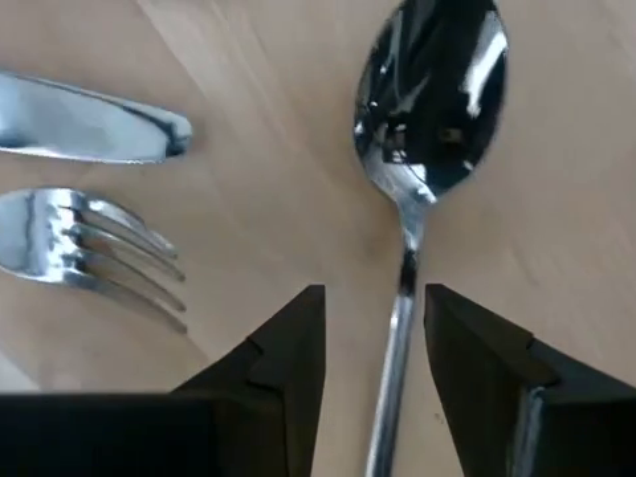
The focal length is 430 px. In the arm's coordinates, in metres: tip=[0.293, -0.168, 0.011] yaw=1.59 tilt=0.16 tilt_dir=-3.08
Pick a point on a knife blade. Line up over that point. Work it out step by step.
Knife blade: pixel (37, 122)
Where the gripper would land: (370, 285)
Offset right in the picture ≈ -0.087 m
Offset up in the picture ≈ 0.046 m
Picture right, in the arm's axes = (cos(yaw), sin(yaw)) = (cos(1.59), sin(1.59)) = (-0.019, 1.000)
Picture up, in the arm's axes = (-sin(yaw), cos(yaw)) = (-1.000, -0.019)
Move = offset right × picture right + offset up × picture up = -0.087 × (-0.019, 1.000) + 0.046 × (-1.000, -0.019) = (-0.044, -0.088) m
New position = tip + move = (0.293, -0.168) + (-0.044, -0.088) = (0.249, -0.256) m
Distance to move = √((-0.044)² + (-0.088)²) = 0.098 m
Already lined up (within 0.02 m)? 0.098 ≥ 0.02, so no
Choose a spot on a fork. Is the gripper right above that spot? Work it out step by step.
Fork: pixel (69, 245)
Where the gripper would land: (370, 285)
Offset right in the picture ≈ -0.083 m
Offset up in the picture ≈ 0.014 m
Picture right, in the arm's axes = (cos(yaw), sin(yaw)) = (cos(1.59), sin(1.59)) = (-0.019, 1.000)
Picture up, in the arm's axes = (-sin(yaw), cos(yaw)) = (-1.000, -0.019)
Move = offset right × picture right + offset up × picture up = -0.083 × (-0.019, 1.000) + 0.014 × (-1.000, -0.019) = (-0.012, -0.083) m
New position = tip + move = (0.293, -0.168) + (-0.012, -0.083) = (0.281, -0.251) m
Distance to move = √((-0.012)² + (-0.083)²) = 0.084 m
Lined up (within 0.02 m)? 0.084 ≥ 0.02, so no
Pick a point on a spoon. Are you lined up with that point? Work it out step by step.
Spoon: pixel (422, 113)
Where the gripper would land: (370, 285)
Offset right in the picture ≈ 0.010 m
Offset up in the picture ≈ 0.048 m
Picture right, in the arm's axes = (cos(yaw), sin(yaw)) = (cos(1.59), sin(1.59)) = (-0.019, 1.000)
Picture up, in the arm's axes = (-sin(yaw), cos(yaw)) = (-1.000, -0.019)
Move = offset right × picture right + offset up × picture up = 0.010 × (-0.019, 1.000) + 0.048 × (-1.000, -0.019) = (-0.048, 0.009) m
New position = tip + move = (0.293, -0.168) + (-0.048, 0.009) = (0.245, -0.159) m
Distance to move = √((-0.048)² + 0.009²) = 0.049 m
Lined up (within 0.02 m)? 0.049 ≥ 0.02, so no
